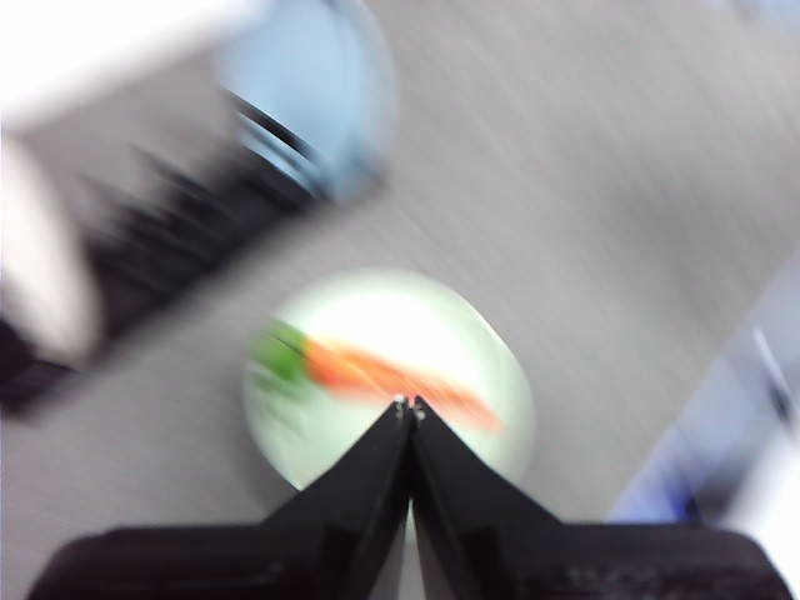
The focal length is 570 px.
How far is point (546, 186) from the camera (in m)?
0.604
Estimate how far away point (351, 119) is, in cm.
54.1
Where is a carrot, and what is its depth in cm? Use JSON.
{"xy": [340, 368], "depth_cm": 47.3}
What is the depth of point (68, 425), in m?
0.461
